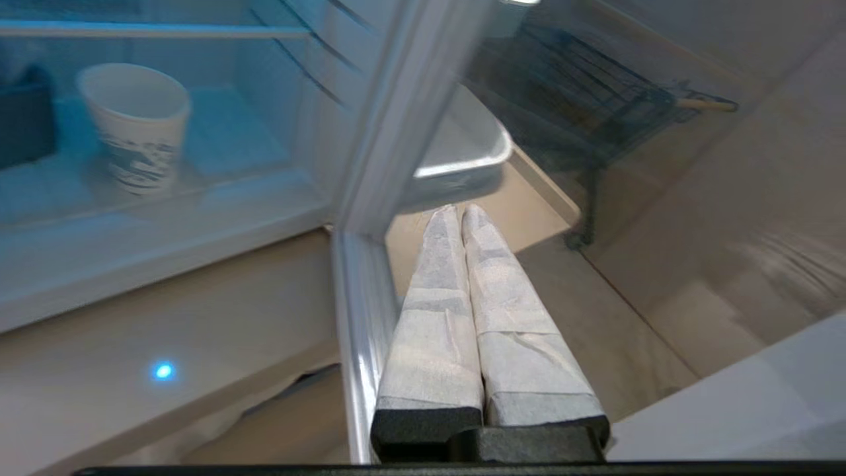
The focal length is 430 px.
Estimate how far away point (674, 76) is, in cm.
151.6
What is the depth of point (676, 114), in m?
1.547
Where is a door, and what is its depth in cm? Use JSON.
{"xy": [397, 119], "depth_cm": 37.8}
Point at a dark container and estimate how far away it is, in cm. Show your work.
Pixel: (25, 125)
Edge pixels: (28, 69), (28, 162)
Size in the image = 162 - 69 = 93 px
Actual size ≈ 8.4 cm
Depth = focal length * actual size / size in the image = 430 * 8.4 / 93 = 38.8 cm
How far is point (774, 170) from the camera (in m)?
1.384
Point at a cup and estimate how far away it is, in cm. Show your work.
Pixel: (135, 125)
Edge pixels: (101, 138), (191, 104)
Size in the image = sqrt((191 - 101)^2 + (138 - 104)^2) = 96 px
Actual size ≈ 8.0 cm
Depth = focal length * actual size / size in the image = 430 * 8.0 / 96 = 35.8 cm
